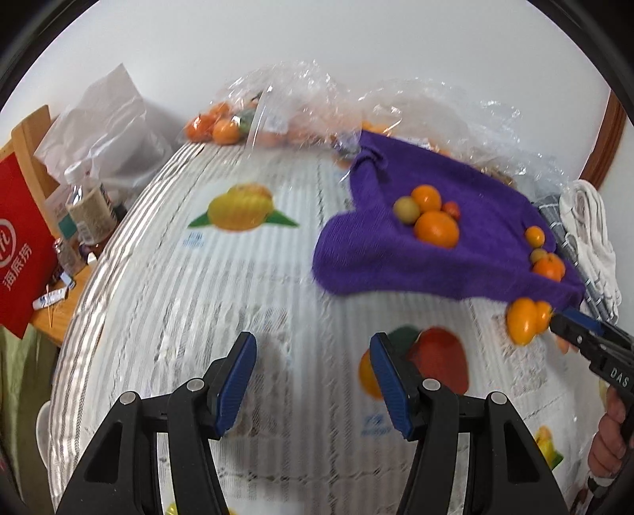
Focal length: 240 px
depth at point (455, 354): 5.6 in.
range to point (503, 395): 2.3 in.
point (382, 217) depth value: 5.9 in.
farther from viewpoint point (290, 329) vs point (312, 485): Point (290, 329).
